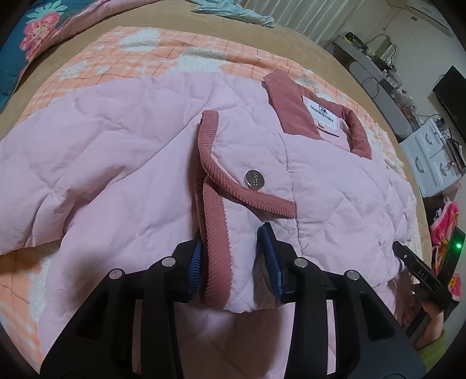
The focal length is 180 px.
Distance between the silver snap at pixel (x=254, y=180) and the orange-and-white blanket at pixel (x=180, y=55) please
a) 949 mm
b) 523 mm
c) 1720 mm
d) 289 mm

d) 289 mm

Determine the physical width of the silver snap. Report lengths in mm.

14 mm

Between the pink quilted jacket and the orange-and-white blanket, which is further from where the shot was taken?
a) the orange-and-white blanket
b) the pink quilted jacket

a) the orange-and-white blanket

Which is farther out, the silver snap or the dusty-rose collar?
a) the silver snap
b) the dusty-rose collar

b) the dusty-rose collar

